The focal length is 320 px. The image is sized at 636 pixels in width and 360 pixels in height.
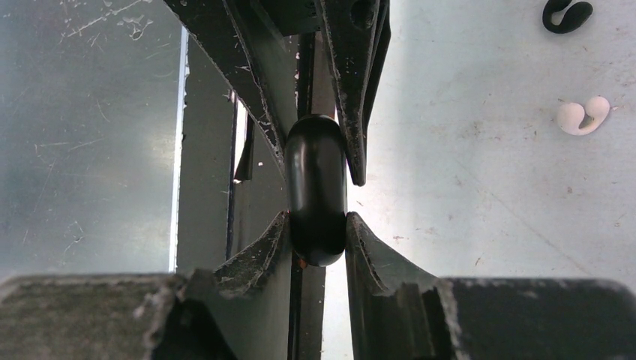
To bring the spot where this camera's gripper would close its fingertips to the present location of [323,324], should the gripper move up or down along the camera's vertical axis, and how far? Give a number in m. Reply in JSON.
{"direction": "down", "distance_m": 0.102}

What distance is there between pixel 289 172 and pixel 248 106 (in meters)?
0.03

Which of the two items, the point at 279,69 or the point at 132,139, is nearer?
the point at 279,69

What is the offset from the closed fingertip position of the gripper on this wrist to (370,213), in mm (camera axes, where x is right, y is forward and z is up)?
(40, 107, -8)

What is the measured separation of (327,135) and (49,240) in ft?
1.37

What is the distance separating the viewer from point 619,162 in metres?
0.20

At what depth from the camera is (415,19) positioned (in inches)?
9.71

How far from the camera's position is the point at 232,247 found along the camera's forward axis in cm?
29.5

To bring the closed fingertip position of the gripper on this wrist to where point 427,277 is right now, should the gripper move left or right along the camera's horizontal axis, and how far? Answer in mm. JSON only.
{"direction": "right", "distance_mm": 27}

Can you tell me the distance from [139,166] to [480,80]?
32.4cm

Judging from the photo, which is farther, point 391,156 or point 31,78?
point 31,78

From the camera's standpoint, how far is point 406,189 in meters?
0.25

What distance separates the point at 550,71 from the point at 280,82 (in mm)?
192

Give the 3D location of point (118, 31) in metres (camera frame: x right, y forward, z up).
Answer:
(-0.218, 0.345, 0.160)

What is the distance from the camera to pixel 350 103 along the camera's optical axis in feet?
0.40

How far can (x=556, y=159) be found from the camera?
21.5cm

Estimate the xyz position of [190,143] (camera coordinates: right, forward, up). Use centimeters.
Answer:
(-12.5, 30.9, 3.5)

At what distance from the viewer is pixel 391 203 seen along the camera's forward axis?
251 mm

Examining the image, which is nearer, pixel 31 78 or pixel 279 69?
pixel 279 69

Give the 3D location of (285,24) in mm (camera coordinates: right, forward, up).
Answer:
(-17, 150, 73)

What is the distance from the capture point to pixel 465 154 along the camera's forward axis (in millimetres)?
234

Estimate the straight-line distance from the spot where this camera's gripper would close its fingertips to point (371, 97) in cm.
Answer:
6.2

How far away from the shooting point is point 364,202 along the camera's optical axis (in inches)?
10.15

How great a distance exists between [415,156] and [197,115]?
204 millimetres

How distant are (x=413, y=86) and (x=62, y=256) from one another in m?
0.42

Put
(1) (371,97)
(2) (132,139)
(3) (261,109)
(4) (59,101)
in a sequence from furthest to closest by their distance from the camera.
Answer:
1. (4) (59,101)
2. (2) (132,139)
3. (1) (371,97)
4. (3) (261,109)

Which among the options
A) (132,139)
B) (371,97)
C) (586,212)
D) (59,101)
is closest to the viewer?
(371,97)
